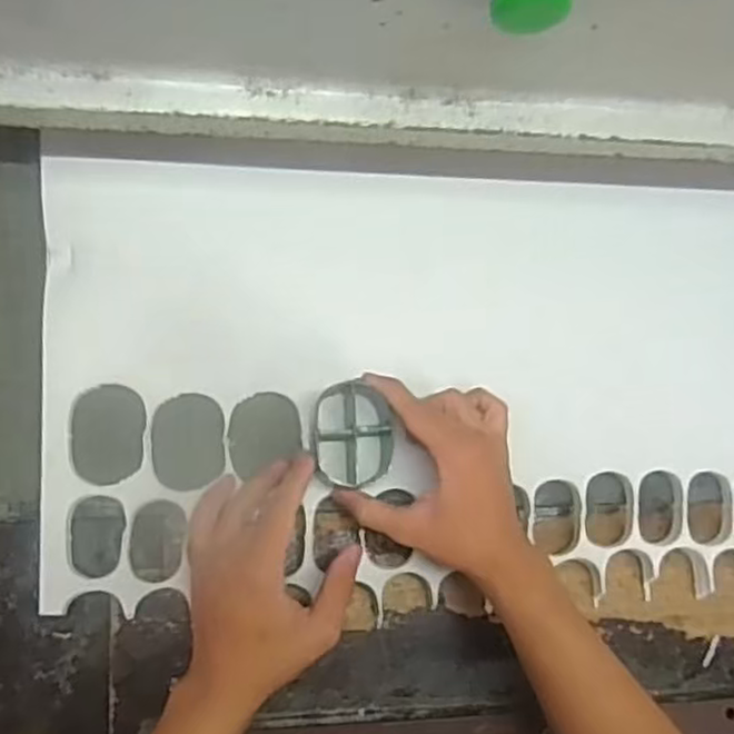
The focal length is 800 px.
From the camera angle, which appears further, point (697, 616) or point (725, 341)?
point (725, 341)

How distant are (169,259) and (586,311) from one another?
0.344 m

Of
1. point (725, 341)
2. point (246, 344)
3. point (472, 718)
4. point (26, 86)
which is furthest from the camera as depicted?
point (725, 341)

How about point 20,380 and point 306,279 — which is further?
point 306,279

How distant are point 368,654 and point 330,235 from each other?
1.031ft

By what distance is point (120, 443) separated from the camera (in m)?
0.543

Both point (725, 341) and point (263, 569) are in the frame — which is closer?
point (263, 569)

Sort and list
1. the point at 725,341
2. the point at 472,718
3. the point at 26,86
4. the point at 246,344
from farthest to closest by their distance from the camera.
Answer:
the point at 725,341, the point at 246,344, the point at 472,718, the point at 26,86

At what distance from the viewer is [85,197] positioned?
1.827 feet

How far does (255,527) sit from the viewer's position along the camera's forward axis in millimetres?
499

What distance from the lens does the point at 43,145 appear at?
55.4cm

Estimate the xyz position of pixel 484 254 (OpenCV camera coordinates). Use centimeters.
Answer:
(9.5, -9.1, 66.6)

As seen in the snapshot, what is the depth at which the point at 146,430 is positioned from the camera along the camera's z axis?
1.802 feet

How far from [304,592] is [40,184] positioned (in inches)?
13.07

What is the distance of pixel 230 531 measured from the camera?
503 millimetres

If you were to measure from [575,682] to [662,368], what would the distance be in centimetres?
30.9

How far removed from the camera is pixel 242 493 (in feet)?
1.722

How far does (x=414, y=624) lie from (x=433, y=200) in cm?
32.7

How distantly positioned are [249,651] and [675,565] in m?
0.338

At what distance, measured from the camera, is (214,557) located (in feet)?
1.623

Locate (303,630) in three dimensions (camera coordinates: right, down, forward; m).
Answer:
(-0.040, 0.165, 0.488)

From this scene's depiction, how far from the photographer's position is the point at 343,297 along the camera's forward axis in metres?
0.628

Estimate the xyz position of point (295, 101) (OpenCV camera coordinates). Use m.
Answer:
(-0.044, -0.161, 0.506)
